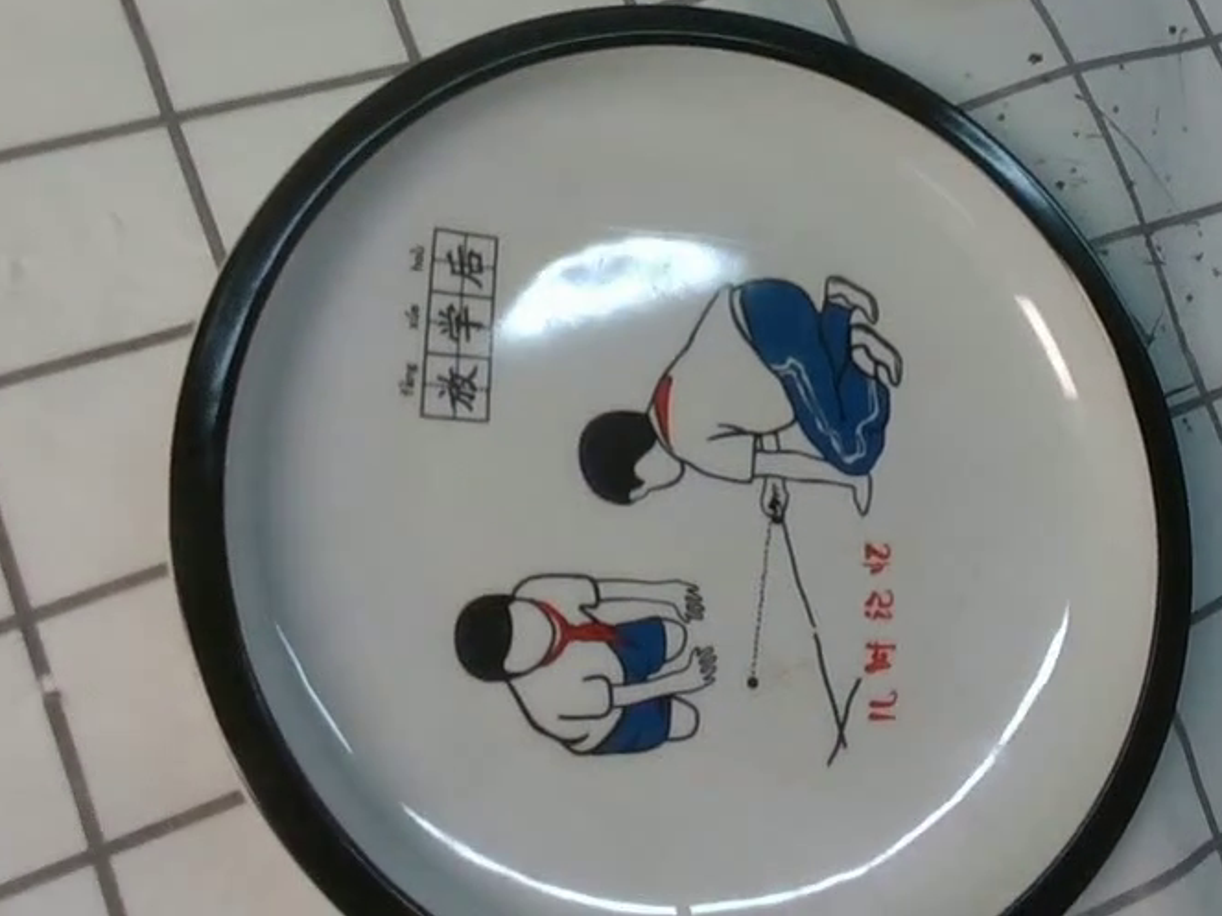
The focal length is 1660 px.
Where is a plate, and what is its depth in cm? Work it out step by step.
Position in the image: (682, 498)
Endpoints: (174, 461), (1178, 466)
Span in pixels = √((1178 - 174)² + (466 - 461)²) = 1004 px
Actual span ≈ 18.8 cm
Distance from the camera = focal length · actual span / span in pixels = 1660 · 18.8 / 1004 = 31.1 cm
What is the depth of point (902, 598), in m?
0.32
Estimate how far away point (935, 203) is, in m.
0.34
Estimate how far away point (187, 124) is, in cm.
30.8
